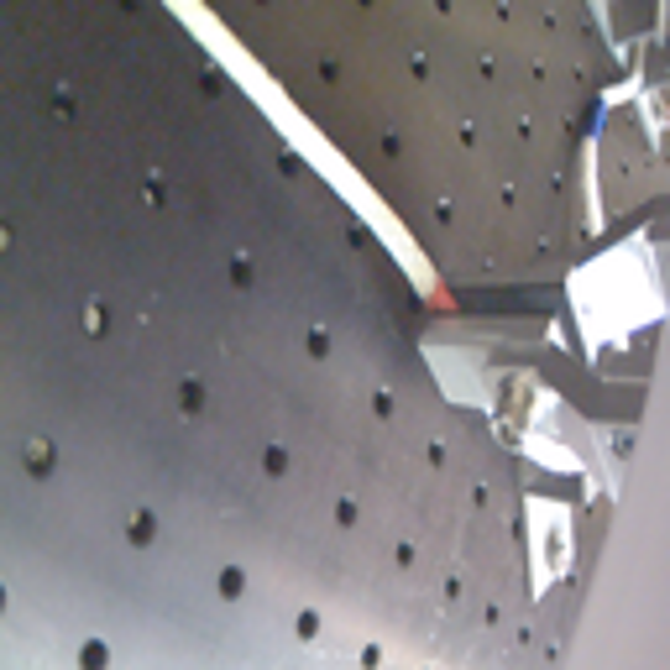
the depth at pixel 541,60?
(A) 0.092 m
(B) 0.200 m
B
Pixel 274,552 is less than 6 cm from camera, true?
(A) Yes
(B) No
B
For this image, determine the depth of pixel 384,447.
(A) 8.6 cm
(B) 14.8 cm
B
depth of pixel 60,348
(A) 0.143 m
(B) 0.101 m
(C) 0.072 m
B
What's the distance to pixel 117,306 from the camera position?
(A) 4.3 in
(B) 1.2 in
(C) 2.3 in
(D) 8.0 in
A
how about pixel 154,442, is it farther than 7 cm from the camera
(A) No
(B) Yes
B
